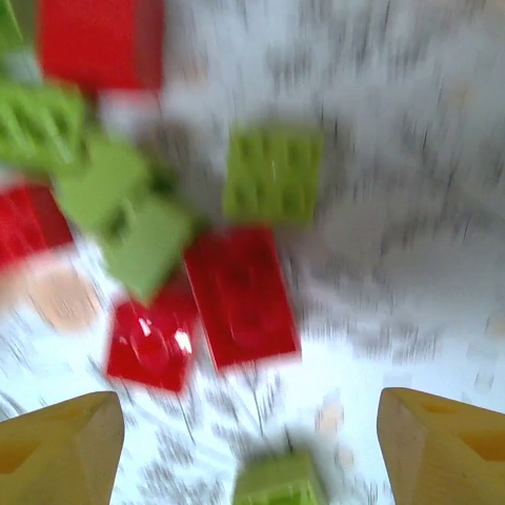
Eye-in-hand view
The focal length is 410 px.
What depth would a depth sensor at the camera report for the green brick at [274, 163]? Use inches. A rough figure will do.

5 in

